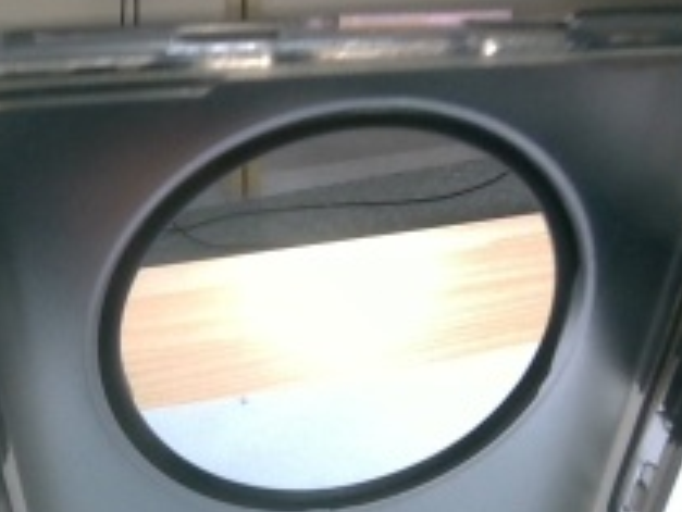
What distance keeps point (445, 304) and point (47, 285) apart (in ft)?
0.850

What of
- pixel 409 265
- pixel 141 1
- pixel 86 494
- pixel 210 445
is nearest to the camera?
pixel 86 494

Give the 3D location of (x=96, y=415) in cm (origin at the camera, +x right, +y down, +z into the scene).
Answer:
(-2.4, 1.5, 6.7)

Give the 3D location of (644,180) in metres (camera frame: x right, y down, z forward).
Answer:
(0.028, -0.007, 0.068)

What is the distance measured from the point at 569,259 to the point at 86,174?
4.6cm

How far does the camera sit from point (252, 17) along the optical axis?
1.306m

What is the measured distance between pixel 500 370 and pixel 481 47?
21.9 centimetres

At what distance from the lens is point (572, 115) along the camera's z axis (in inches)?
2.45

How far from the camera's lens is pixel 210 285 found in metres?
0.310

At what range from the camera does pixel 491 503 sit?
0.089m

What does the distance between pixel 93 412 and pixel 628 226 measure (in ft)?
0.177

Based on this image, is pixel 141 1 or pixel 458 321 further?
pixel 141 1

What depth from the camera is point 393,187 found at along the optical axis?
163.1cm

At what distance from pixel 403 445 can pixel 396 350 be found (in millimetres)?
57

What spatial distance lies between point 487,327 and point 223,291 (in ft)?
0.364

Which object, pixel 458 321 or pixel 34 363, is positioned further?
pixel 458 321

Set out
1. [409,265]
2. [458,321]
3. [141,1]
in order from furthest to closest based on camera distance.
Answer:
[141,1], [409,265], [458,321]

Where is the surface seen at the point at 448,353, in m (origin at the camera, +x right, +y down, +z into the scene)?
(0.040, 0.037, 0.278)

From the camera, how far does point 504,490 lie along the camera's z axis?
0.288 feet

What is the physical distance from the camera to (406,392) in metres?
0.249

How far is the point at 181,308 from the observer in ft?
0.967

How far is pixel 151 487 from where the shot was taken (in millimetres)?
74

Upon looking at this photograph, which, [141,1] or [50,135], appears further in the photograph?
[141,1]
